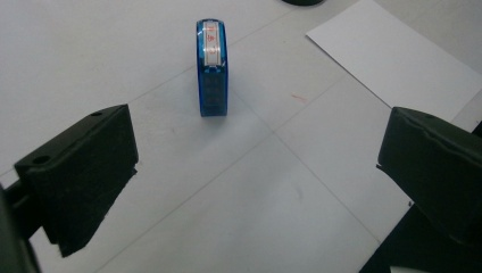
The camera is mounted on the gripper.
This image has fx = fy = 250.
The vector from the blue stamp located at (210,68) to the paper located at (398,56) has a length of 7.8 inches.
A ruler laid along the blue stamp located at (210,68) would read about 2.7 inches.
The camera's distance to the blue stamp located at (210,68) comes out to 6.1 inches.
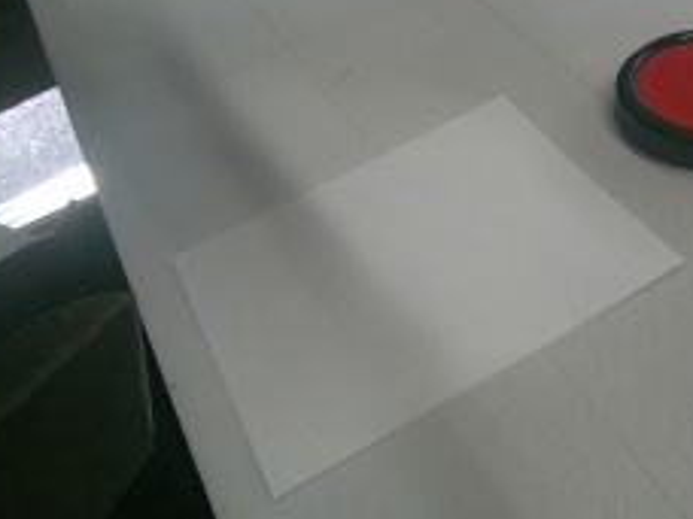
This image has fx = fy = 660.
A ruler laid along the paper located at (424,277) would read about 5.8 inches.
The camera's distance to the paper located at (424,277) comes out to 8.9 inches.
